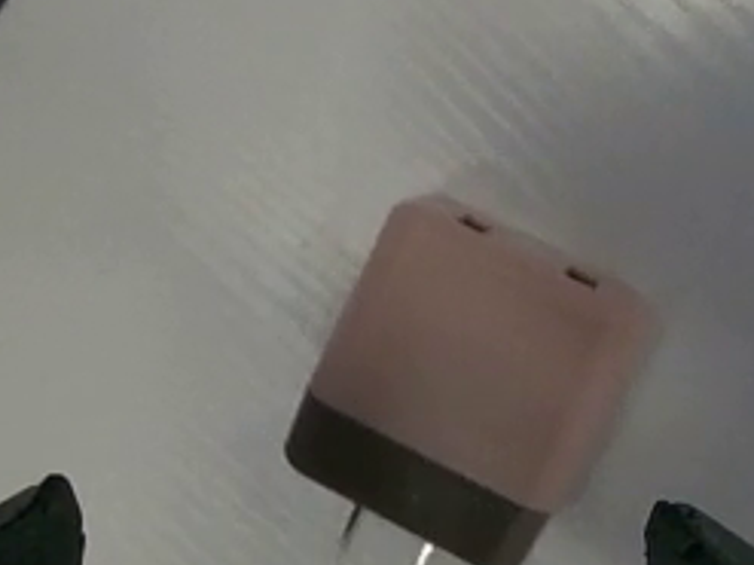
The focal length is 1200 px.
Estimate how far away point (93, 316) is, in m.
0.215
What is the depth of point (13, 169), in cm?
21.2
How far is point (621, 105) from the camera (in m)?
0.184
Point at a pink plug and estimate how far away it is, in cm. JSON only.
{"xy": [474, 383], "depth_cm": 17.2}
